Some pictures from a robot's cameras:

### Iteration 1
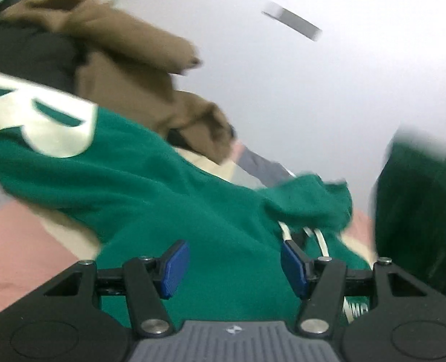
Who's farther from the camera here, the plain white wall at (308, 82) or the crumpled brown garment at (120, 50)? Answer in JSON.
{"estimate": "plain white wall"}
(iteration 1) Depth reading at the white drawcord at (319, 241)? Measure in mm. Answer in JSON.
{"estimate_mm": 522}

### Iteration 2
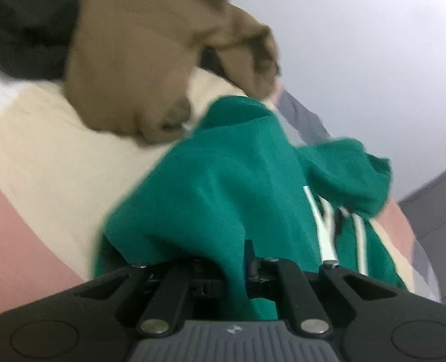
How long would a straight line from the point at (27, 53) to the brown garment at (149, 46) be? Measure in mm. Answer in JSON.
{"estimate_mm": 122}

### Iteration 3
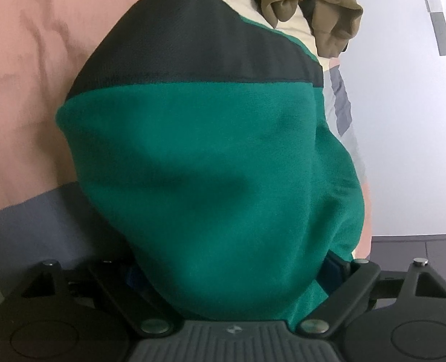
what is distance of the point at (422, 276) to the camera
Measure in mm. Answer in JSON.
{"estimate_mm": 74}
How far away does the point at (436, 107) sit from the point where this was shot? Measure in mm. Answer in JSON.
{"estimate_mm": 1166}
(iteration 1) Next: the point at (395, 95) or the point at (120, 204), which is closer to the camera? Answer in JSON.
{"estimate": "point at (120, 204)"}
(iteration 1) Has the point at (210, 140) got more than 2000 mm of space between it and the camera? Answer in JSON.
{"estimate": false}
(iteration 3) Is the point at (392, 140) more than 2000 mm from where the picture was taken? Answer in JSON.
{"estimate": false}
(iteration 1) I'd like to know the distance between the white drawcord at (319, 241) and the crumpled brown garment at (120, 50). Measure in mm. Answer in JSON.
{"estimate_mm": 528}
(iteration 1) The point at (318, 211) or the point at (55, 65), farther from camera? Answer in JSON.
{"estimate": "point at (318, 211)"}
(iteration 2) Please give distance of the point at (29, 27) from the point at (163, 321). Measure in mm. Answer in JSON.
{"estimate_mm": 258}
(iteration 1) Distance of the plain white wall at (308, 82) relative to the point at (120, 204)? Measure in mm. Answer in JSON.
{"estimate_mm": 1461}
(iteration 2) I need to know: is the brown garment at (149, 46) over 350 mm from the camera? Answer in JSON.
{"estimate": false}
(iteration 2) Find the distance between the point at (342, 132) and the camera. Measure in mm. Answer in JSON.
{"estimate_mm": 1502}
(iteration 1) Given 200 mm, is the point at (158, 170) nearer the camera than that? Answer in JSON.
{"estimate": false}
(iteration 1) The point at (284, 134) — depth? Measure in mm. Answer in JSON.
{"estimate_mm": 1640}
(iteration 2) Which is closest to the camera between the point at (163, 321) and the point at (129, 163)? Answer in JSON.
{"estimate": "point at (163, 321)"}
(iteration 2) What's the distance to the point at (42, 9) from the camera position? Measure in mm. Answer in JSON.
{"estimate_mm": 172}
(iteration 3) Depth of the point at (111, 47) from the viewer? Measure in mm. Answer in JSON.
{"estimate_mm": 74}
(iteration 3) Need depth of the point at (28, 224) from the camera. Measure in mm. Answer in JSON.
{"estimate_mm": 92}
